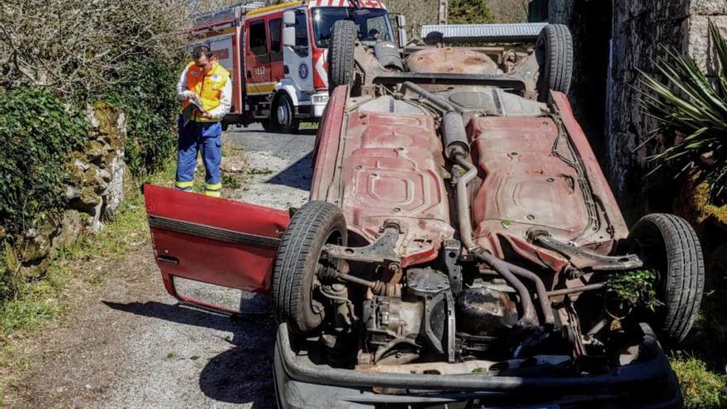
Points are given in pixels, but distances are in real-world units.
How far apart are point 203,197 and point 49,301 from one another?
5.97 ft

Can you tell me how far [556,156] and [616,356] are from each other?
1.76 metres

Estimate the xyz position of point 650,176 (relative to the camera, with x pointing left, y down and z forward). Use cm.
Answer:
(-259, -25, 618)

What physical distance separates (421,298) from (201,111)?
3.75 meters

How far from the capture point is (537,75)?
6.36 meters

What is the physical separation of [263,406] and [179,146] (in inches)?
138

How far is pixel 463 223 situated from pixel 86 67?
473 centimetres

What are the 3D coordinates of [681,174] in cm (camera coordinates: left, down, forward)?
(-256, -24, 552)

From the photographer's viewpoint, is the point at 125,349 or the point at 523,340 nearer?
the point at 523,340

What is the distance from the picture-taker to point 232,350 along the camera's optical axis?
4.60m

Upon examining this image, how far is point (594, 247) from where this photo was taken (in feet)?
13.5

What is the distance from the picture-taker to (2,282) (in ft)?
15.9

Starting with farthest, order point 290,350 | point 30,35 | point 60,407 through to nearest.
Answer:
point 30,35
point 60,407
point 290,350

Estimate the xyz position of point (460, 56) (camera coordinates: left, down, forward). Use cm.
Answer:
(-97, -148, 684)

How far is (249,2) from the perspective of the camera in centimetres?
1638

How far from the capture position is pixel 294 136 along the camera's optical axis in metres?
13.1

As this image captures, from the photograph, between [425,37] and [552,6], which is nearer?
[425,37]

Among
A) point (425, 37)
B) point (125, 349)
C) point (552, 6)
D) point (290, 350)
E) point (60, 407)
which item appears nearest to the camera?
point (290, 350)

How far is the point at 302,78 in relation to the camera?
44.3ft

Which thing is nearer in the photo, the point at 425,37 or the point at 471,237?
the point at 471,237

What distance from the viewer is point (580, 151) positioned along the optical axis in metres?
4.95

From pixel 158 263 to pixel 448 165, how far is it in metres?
2.19

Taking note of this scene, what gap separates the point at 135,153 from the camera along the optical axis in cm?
796
